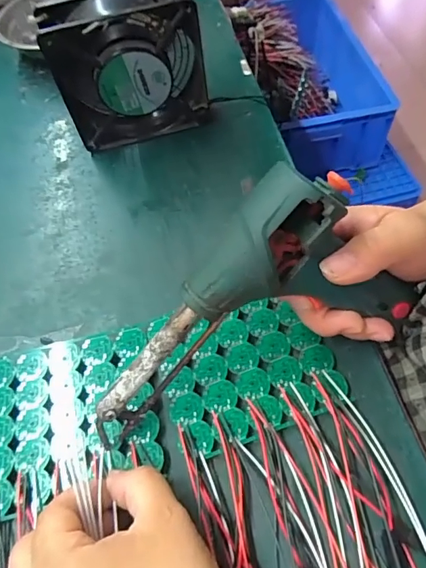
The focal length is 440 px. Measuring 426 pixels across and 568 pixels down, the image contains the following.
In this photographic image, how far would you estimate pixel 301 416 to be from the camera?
26.7 centimetres

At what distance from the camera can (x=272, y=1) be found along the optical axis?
1098 millimetres

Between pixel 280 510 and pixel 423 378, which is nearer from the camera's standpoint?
pixel 280 510

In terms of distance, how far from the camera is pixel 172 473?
268 millimetres

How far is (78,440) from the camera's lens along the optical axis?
27.4 centimetres

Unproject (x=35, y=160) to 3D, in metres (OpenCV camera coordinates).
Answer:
(-0.168, -0.117, 0.414)

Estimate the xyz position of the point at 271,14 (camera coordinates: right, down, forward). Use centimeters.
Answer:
(15.1, -69.9, 109.7)

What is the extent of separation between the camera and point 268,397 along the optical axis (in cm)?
27.6

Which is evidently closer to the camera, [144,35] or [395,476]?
[395,476]

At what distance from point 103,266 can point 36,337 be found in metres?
0.069

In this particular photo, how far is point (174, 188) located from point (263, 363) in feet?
0.573

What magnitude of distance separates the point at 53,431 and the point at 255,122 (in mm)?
310

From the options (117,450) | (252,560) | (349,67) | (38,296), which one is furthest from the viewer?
(349,67)

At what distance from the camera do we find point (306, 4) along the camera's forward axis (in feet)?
3.547

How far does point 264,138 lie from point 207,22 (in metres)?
0.204

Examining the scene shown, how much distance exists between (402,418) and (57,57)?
34.8cm

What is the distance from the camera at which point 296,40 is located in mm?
1120

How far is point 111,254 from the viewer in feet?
1.141

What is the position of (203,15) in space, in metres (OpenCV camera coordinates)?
(-0.011, -0.310, 0.491)

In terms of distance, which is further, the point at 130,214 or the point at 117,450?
the point at 130,214

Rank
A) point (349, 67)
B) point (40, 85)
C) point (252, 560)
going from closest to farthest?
point (252, 560), point (40, 85), point (349, 67)

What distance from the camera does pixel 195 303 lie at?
0.220 m

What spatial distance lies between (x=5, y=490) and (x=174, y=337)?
0.137 metres
